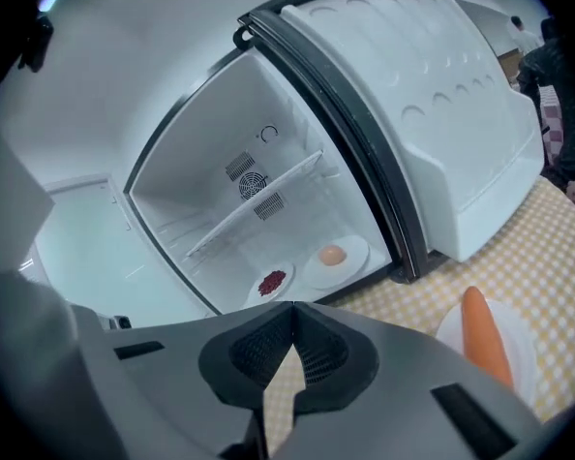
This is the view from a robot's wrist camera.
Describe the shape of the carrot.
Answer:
The carrot is long and tapered.
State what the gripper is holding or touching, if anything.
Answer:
The gripper isn't holding anything.
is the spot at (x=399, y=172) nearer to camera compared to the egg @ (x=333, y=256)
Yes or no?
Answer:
Yes.
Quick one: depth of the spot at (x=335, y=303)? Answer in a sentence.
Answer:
The depth is 28.7cm.
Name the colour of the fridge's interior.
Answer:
White
